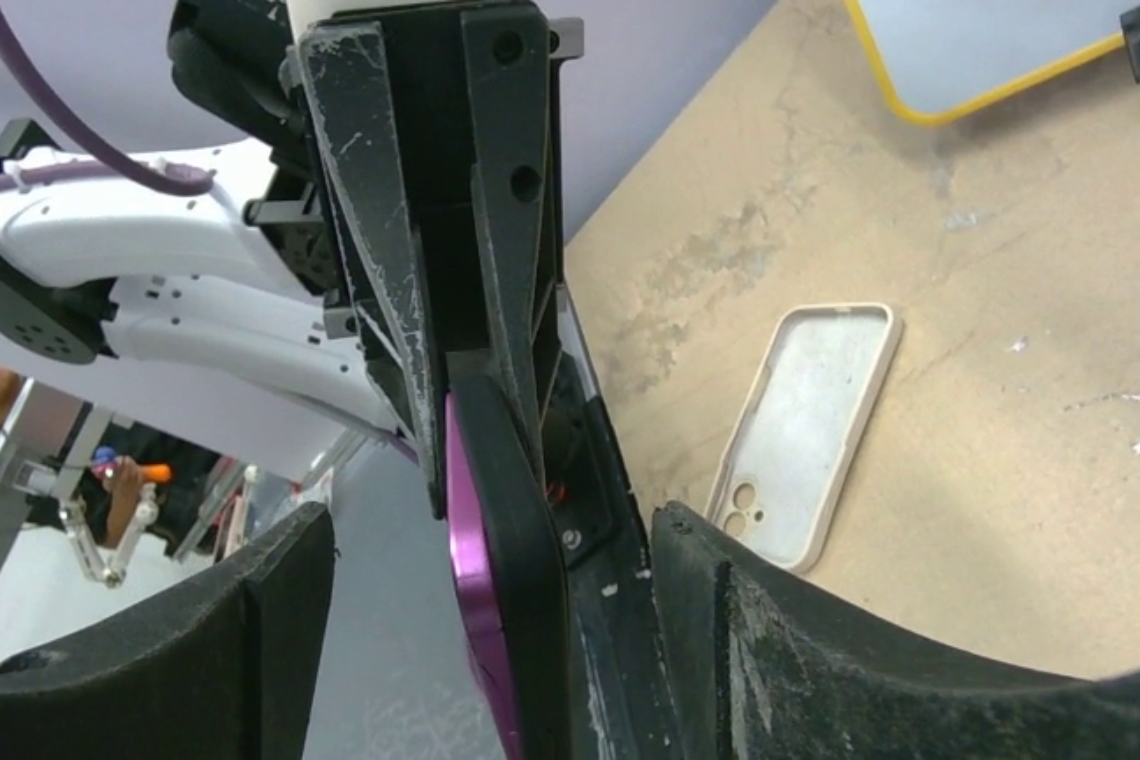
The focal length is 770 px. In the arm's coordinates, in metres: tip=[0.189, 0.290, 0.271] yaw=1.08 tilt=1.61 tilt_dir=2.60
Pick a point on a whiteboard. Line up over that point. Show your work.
Whiteboard: pixel (961, 53)
Spot straight below the gripper: (493, 512)
Error right in the picture ≈ 0.116 m
Error up in the picture ≈ 0.308 m
Picture right, in the arm's axes = (cos(yaw), sin(yaw)) = (cos(1.08), sin(1.08)) = (0.471, 0.882)
Picture up, in the arm's axes = (-sin(yaw), cos(yaw)) = (-0.882, 0.471)
Move = error right · picture right + error up · picture up = 0.116 · (0.471, 0.882) + 0.308 · (-0.882, 0.471) = (-0.217, 0.247) m
New position = tip + move = (0.189, 0.290) + (-0.217, 0.247) = (-0.028, 0.537) m
Distance to move = √((-0.217)² + 0.247²) = 0.329 m
Already lined up (within 0.02 m)? 0.329 ≥ 0.02, so no
